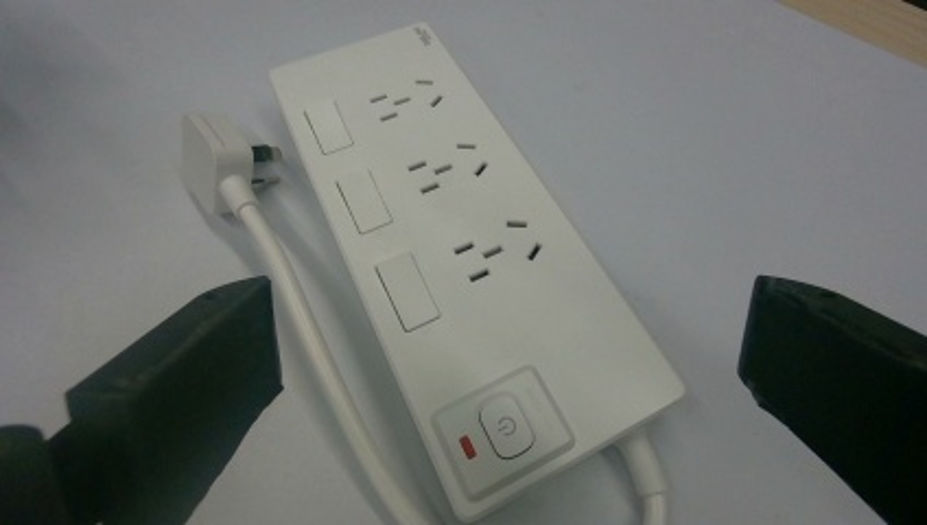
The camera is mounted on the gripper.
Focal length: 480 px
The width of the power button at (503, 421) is 1.2 cm.
